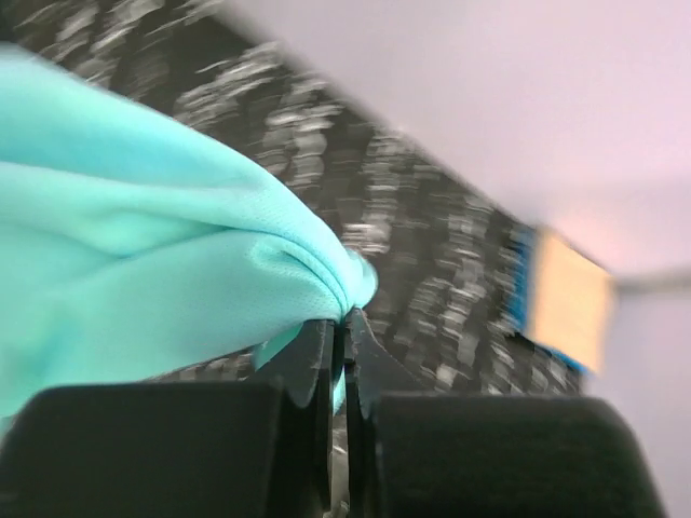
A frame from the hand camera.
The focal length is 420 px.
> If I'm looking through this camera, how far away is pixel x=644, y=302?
~86.8 centimeters
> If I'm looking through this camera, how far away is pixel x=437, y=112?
~64.4 centimeters
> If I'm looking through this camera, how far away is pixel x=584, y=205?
~76.1 centimeters
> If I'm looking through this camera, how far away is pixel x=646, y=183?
~67.4 centimeters
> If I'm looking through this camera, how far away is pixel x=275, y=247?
~14.4 centimeters
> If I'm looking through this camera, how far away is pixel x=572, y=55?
~50.3 centimeters
